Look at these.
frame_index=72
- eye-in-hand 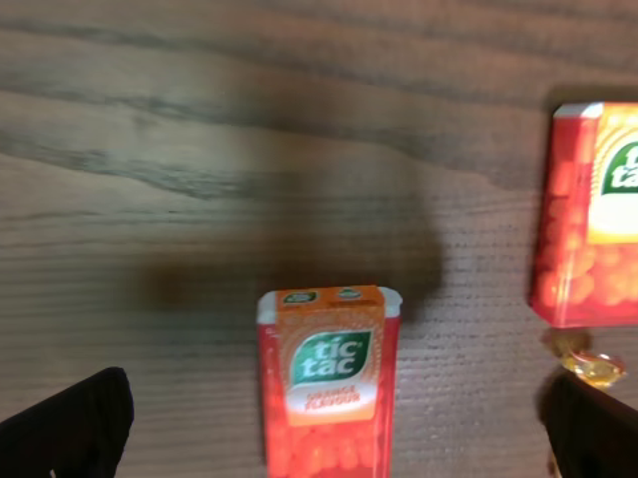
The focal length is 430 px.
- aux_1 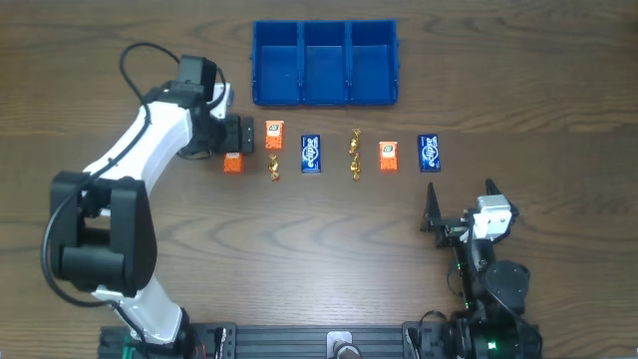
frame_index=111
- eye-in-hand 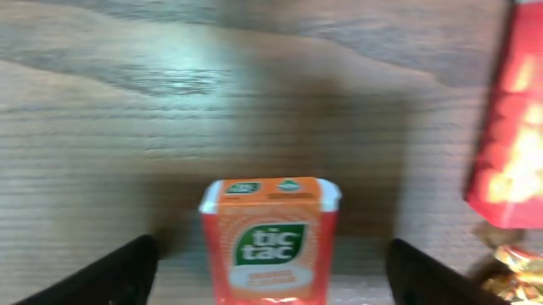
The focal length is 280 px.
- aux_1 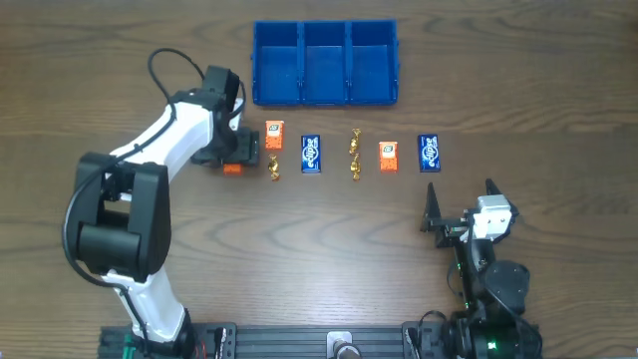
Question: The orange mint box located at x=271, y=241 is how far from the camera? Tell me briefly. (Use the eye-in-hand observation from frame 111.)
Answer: 3.2 inches from the camera.

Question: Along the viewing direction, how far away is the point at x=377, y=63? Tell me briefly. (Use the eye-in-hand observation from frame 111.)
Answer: Looks like 3.0 inches.

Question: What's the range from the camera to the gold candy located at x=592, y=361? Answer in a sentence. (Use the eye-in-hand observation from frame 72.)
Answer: I'd say 5.4 inches.

